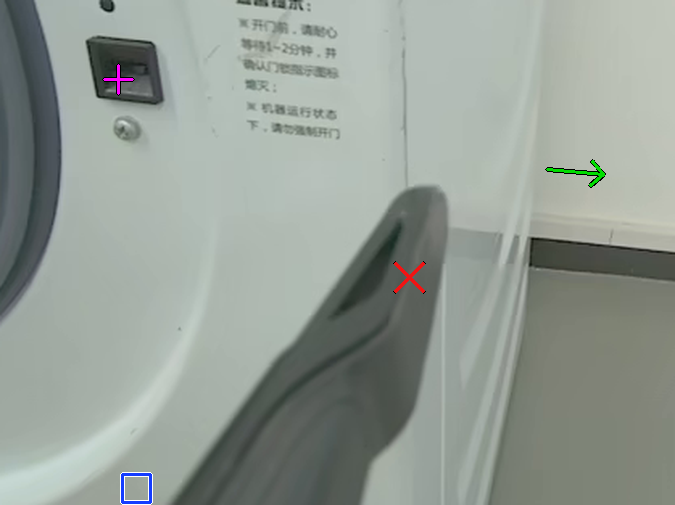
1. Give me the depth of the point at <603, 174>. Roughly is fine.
Around 90 centimeters
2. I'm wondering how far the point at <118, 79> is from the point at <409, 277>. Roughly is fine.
Around 23 centimeters
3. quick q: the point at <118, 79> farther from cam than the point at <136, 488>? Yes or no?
No
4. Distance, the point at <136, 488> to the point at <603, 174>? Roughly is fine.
Around 66 centimeters
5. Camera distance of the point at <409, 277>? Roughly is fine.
Around 10 centimeters
